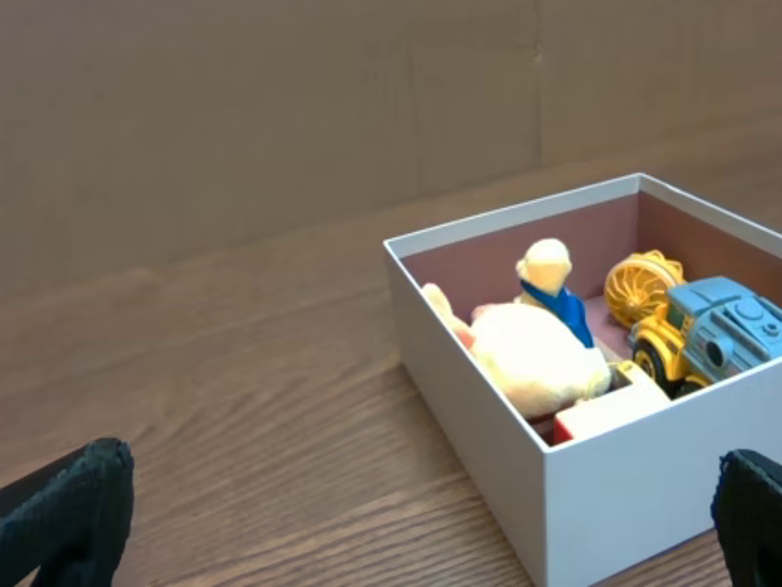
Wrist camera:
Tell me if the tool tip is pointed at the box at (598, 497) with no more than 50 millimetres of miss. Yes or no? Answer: no
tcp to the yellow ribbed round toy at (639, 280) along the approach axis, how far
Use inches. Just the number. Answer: 10.6
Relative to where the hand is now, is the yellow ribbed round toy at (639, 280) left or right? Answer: right
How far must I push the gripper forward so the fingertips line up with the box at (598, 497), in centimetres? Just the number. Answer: 9.2
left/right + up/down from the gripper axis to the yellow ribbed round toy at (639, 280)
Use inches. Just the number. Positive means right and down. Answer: 5.4, 4.4
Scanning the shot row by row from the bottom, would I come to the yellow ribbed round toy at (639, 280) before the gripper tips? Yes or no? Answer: no
